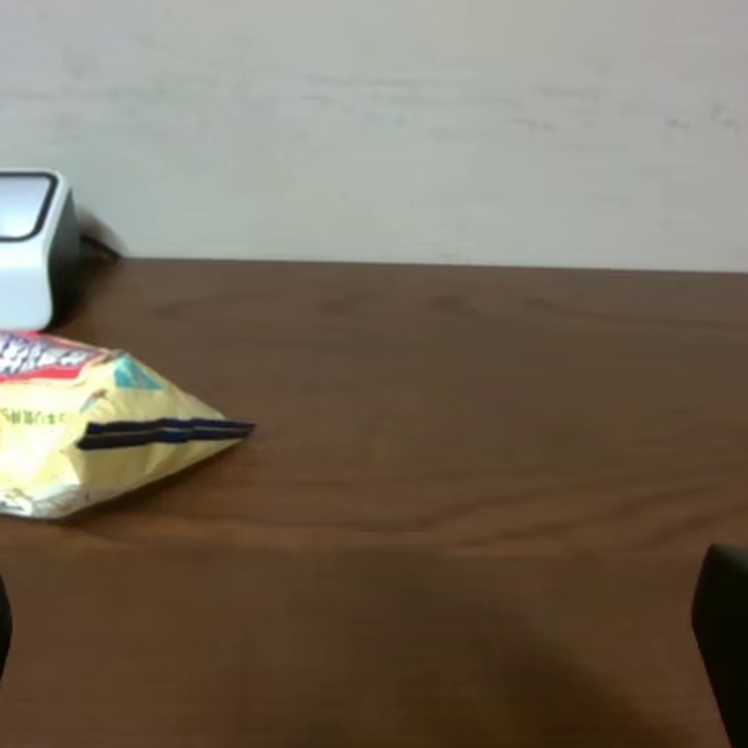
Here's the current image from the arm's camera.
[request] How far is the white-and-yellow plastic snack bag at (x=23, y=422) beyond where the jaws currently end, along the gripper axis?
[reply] roughly 21.4 cm
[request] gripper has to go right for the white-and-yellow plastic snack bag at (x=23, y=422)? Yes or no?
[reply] no
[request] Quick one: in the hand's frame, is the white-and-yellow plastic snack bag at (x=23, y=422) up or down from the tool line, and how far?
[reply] 8.7 cm down
